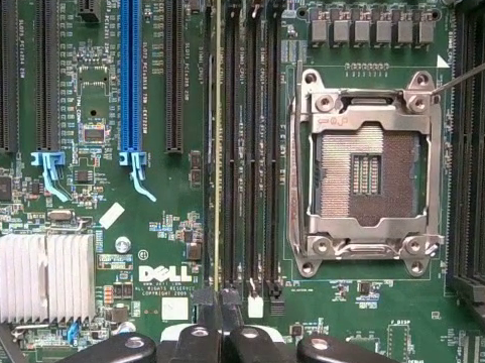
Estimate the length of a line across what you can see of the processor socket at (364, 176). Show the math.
Actual size ≈ 8.4 cm
Edges: (364, 88), (365, 259)
Size in the image = √((365 - 364)² + (259 - 88)²) = 171 px
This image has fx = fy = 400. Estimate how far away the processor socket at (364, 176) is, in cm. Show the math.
Depth = focal length × actual size / size in the image = 400 × 8.4 / 171 = 19.6 cm
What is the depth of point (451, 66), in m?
0.197
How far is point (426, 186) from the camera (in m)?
0.197
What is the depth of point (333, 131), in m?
0.194
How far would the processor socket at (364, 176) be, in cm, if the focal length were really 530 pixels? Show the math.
Depth = focal length × actual size / size in the image = 530 × 8.4 / 171 = 26.0 cm
